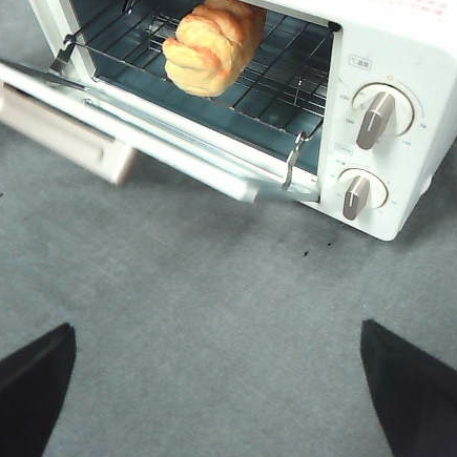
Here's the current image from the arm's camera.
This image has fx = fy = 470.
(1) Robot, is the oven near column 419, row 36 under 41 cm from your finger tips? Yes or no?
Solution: yes
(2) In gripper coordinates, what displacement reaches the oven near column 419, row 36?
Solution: 10.0 cm right, then 7.3 cm up, then 15.0 cm forward
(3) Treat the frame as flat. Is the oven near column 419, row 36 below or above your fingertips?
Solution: above
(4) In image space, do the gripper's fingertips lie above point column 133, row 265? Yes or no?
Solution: no
